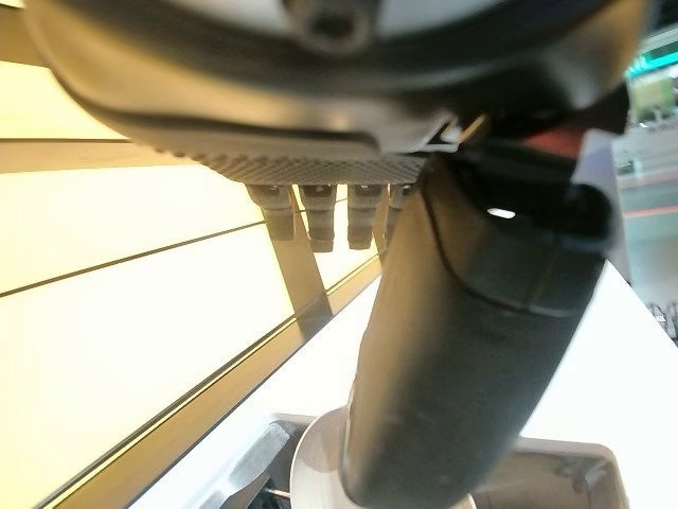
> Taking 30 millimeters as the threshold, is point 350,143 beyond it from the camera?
yes
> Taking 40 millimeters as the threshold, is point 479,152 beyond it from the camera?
yes
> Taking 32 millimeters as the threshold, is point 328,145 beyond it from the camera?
yes
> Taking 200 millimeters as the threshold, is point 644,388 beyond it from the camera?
yes
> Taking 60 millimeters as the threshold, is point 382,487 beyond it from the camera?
yes
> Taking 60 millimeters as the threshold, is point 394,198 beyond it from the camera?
yes
